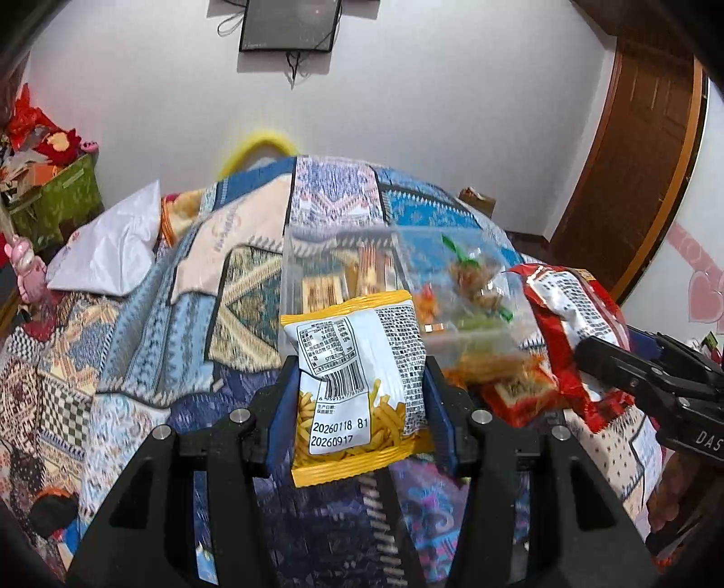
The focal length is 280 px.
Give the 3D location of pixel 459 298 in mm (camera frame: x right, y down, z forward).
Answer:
(106, 7, 295)

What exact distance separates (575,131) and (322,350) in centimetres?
228.6

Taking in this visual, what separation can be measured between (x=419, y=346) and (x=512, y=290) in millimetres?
228

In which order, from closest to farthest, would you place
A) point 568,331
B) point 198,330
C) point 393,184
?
1. point 568,331
2. point 198,330
3. point 393,184

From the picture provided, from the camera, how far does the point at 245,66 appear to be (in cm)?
82.9

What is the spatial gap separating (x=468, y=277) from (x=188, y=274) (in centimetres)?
34.3

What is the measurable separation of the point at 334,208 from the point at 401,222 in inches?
4.69

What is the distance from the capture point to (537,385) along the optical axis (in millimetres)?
215

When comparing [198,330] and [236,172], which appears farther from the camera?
[236,172]

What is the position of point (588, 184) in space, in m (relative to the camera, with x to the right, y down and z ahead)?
(1.650, -0.784, 1.419)

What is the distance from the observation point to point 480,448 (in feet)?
0.210

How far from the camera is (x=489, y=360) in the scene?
0.238 metres

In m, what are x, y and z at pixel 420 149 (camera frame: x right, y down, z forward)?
(0.302, -0.752, 1.313)

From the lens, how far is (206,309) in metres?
0.287

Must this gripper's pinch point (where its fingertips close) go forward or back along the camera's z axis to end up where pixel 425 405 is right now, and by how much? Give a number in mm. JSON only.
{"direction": "back", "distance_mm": 31}

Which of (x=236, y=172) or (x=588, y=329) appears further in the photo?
(x=236, y=172)

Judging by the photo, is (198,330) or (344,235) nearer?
(198,330)

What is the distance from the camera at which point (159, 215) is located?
0.582 metres

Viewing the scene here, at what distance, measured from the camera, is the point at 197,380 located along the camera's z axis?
21.6 cm

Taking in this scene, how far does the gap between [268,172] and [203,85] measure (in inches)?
34.61

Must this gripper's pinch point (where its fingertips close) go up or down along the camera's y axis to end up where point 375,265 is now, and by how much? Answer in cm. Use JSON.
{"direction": "up", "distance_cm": 6.2}

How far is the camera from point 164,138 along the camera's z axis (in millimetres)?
926

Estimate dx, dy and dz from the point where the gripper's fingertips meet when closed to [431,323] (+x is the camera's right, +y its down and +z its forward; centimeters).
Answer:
(6.9, -0.3, 14.2)

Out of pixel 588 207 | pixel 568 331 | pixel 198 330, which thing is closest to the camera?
pixel 568 331

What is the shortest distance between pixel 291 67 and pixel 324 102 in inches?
9.40

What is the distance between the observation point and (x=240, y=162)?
1135mm

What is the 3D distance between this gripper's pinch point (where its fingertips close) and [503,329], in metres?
0.162
